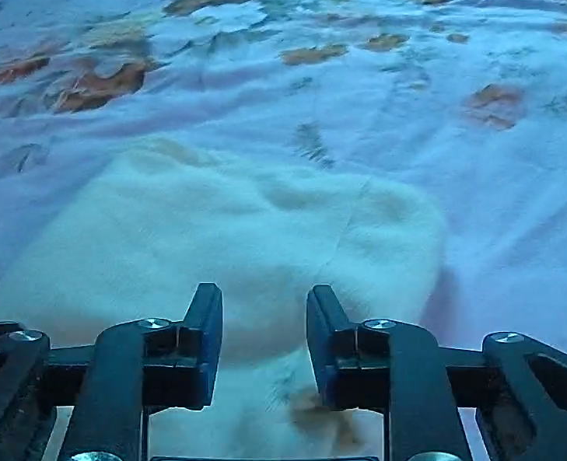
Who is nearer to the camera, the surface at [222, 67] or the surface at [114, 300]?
the surface at [114, 300]
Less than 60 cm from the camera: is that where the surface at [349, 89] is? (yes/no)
yes
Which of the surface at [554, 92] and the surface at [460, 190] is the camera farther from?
the surface at [554, 92]
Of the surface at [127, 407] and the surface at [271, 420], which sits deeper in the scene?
the surface at [271, 420]
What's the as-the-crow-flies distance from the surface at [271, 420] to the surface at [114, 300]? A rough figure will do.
about 9 cm
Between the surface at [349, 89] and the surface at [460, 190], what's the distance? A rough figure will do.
about 15 cm
